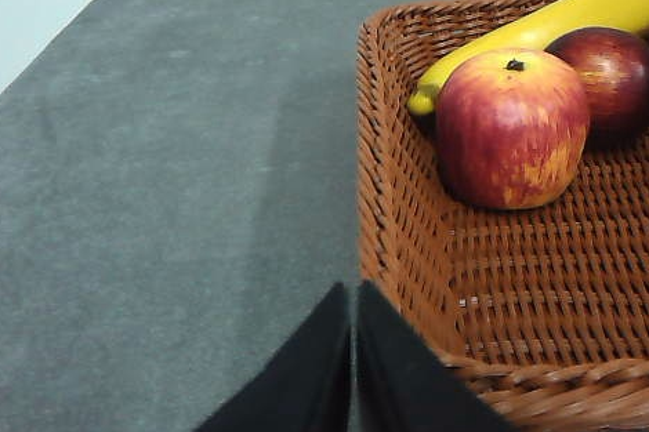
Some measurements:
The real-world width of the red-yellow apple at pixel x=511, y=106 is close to 6.5 centimetres.
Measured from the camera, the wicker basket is 24.9 centimetres away.
